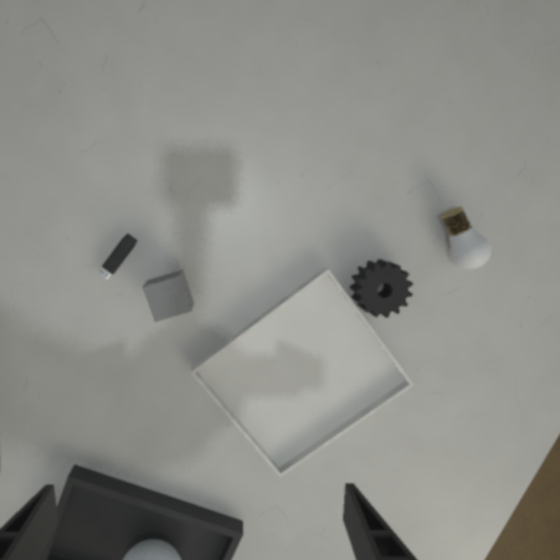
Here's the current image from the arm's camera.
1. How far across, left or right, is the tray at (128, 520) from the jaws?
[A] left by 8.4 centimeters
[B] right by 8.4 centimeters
A
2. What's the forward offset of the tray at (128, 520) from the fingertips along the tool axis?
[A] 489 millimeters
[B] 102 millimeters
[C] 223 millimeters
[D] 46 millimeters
C
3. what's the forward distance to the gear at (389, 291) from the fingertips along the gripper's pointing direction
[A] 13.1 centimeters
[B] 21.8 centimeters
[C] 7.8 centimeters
B
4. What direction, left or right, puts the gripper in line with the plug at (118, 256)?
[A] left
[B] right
A
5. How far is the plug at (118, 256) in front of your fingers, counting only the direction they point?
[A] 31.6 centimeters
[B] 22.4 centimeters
B
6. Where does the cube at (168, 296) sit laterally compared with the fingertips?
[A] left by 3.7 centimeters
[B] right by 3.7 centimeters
A
